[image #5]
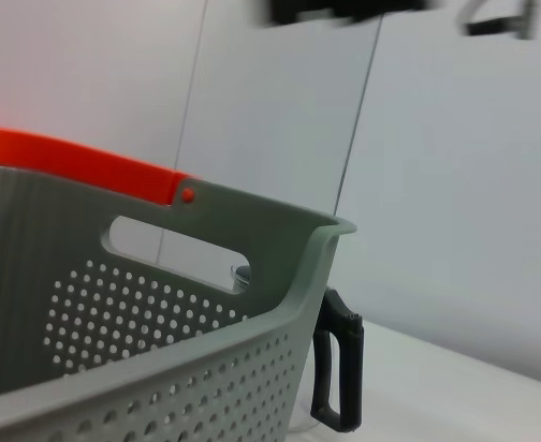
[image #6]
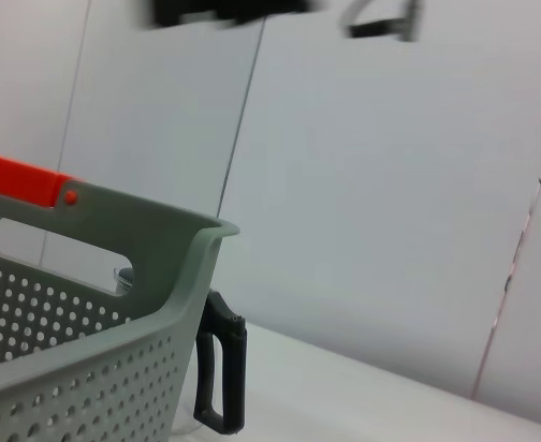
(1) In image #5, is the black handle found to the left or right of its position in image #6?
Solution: Right
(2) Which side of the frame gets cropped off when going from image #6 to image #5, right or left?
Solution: Right
